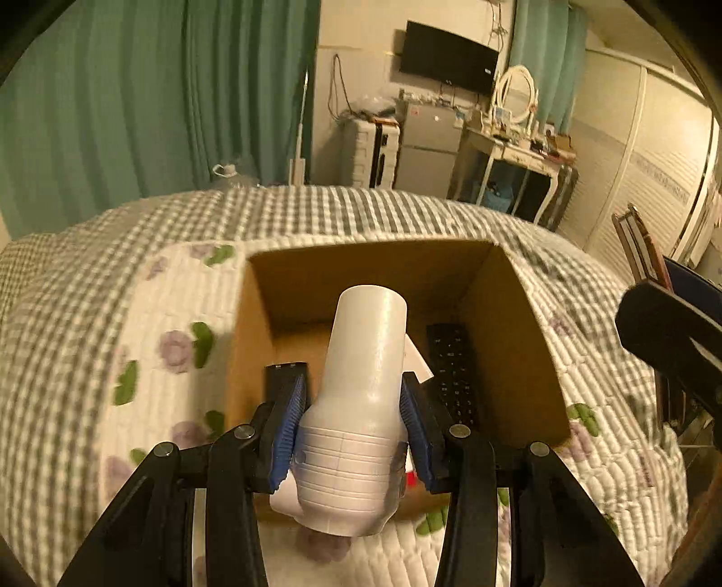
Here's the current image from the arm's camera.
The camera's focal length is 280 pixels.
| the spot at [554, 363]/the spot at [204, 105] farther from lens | The spot at [204, 105] |
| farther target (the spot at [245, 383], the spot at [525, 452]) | The spot at [245, 383] |
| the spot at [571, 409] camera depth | 0.22 metres |
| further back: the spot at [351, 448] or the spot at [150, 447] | The spot at [150, 447] |
